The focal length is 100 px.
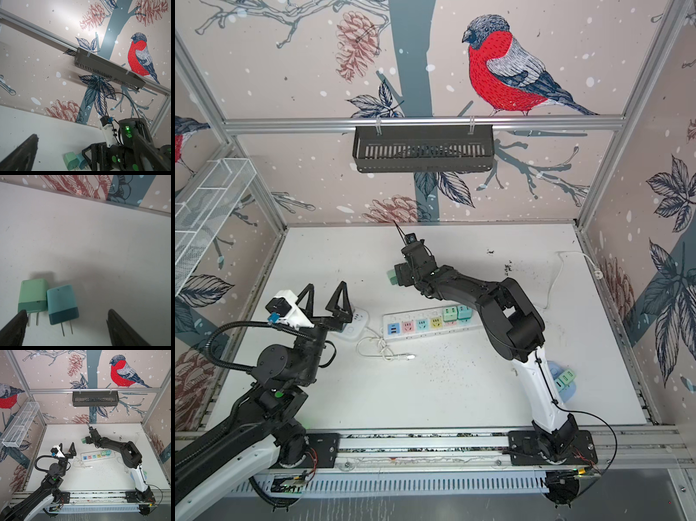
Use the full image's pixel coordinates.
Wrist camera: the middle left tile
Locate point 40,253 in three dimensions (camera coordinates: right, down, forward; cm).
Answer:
(-9.5, -1.4, 18.8)

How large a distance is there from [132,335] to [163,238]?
225 millimetres

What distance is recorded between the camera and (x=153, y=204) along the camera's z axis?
0.940 feet

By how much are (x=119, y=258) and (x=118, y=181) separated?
19.1 centimetres

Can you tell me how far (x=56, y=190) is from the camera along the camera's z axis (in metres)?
0.303

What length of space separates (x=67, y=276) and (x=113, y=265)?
0.088 metres

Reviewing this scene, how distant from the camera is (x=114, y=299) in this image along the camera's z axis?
0.563 feet

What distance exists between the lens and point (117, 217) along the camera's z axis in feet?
0.805

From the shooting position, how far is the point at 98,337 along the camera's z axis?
148 mm

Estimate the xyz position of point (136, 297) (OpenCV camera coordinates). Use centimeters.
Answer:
(8.1, 5.6, 17.8)

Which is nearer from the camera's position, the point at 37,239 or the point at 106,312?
the point at 106,312

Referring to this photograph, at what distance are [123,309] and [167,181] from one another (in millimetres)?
273

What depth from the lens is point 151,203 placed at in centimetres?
28.5

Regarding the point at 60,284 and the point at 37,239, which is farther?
the point at 37,239

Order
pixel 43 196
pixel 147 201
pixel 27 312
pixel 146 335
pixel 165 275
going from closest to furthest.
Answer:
pixel 27 312, pixel 146 335, pixel 165 275, pixel 43 196, pixel 147 201

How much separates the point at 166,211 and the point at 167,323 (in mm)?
258

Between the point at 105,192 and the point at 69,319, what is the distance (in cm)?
30.6

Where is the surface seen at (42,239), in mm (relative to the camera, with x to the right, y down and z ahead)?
(-96, -43, 201)

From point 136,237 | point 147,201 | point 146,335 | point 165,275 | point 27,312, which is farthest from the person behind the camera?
point 147,201

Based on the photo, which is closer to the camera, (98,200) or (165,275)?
(165,275)

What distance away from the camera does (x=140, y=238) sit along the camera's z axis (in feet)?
0.745

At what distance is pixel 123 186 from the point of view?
267 mm

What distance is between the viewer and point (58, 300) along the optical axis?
135 millimetres
